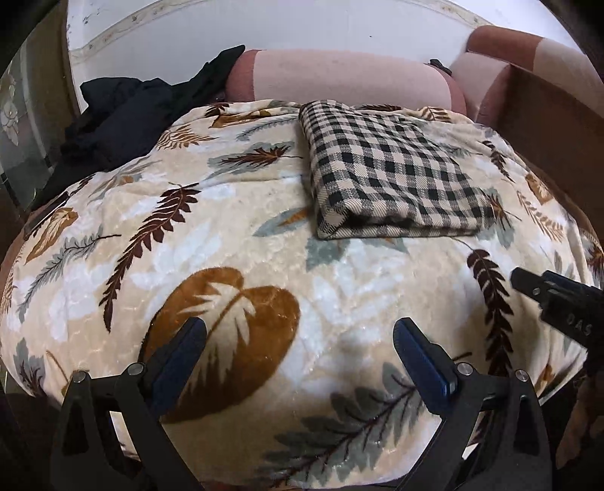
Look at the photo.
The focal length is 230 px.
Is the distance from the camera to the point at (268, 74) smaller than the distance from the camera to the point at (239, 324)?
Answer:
no
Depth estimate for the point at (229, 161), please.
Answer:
approx. 34.6 cm
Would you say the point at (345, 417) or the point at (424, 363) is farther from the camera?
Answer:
the point at (345, 417)
